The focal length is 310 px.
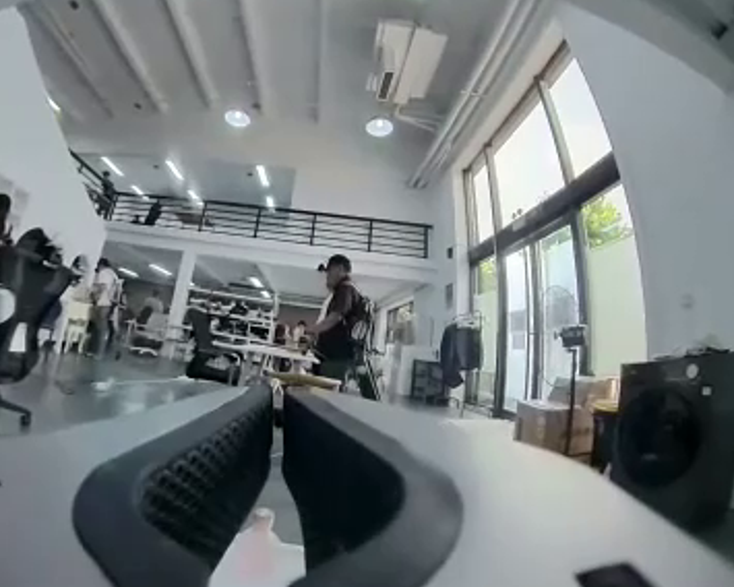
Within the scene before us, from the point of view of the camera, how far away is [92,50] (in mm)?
3438

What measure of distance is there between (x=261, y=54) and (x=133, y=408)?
618.5 cm

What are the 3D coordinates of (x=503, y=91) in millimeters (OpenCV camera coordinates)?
(2266, -2926, 4162)

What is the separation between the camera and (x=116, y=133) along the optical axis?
17.362 ft

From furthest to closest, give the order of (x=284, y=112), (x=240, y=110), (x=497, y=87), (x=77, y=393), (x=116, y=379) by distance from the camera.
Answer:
(x=284, y=112) → (x=240, y=110) → (x=497, y=87) → (x=116, y=379) → (x=77, y=393)

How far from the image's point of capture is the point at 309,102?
606.4 centimetres

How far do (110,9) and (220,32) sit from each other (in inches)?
85.72

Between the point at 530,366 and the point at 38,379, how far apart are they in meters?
5.473

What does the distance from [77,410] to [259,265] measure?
5.224 meters

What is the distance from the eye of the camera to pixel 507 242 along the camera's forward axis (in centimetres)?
484.3

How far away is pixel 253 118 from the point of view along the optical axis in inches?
249.70

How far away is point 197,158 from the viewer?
5885mm

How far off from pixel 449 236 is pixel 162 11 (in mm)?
7123

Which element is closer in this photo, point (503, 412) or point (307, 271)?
point (503, 412)

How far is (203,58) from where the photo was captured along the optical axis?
447.9 centimetres

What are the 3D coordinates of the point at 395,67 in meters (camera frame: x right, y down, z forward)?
(0.627, -3.425, 4.102)

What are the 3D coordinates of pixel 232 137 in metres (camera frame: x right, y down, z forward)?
(-3.053, -3.634, 6.163)

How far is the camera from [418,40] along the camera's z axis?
3.835 metres

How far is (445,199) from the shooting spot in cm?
665.2

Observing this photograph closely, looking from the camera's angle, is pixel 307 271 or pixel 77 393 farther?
pixel 307 271

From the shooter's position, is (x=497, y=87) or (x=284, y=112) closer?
(x=497, y=87)

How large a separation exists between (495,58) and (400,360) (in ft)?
18.991

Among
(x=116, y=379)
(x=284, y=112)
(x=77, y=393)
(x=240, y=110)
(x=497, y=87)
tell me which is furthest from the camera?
(x=284, y=112)
